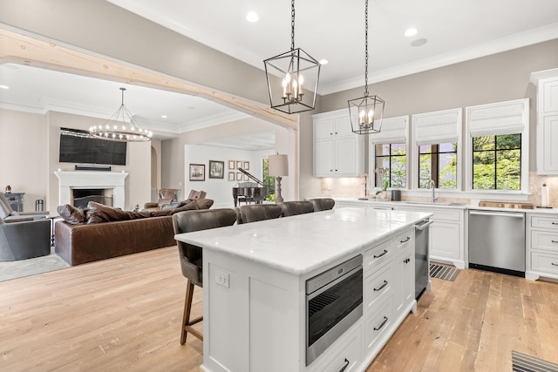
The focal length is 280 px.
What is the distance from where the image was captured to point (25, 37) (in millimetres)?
2492

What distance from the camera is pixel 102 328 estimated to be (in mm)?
2389

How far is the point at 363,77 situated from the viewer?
5.38 metres

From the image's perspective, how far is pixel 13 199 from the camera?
6.88 m

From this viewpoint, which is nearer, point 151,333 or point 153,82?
point 151,333

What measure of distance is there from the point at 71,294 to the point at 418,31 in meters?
5.46

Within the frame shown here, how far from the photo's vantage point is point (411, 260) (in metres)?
2.54

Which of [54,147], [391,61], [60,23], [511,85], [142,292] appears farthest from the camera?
[54,147]

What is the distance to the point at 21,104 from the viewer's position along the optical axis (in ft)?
23.4

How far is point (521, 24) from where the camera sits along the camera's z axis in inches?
143

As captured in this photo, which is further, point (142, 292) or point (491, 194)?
point (491, 194)

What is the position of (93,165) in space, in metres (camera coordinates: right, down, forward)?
(-5.22, -0.57, 7.79)

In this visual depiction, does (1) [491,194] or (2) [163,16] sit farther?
(1) [491,194]

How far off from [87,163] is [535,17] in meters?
9.61

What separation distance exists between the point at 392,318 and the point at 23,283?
4.19 metres

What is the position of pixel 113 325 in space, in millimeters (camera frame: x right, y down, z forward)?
(-1453, 1227, 2432)

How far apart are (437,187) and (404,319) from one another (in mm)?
2988

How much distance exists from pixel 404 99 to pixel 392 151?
936 mm

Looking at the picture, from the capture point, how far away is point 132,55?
3.12 m

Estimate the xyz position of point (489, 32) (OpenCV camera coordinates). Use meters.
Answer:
(2.93, -2.14, 3.85)

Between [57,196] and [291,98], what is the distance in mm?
7696

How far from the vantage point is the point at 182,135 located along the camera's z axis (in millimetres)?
10273

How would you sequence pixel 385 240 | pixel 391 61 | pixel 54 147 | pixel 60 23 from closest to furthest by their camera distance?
1. pixel 385 240
2. pixel 60 23
3. pixel 391 61
4. pixel 54 147
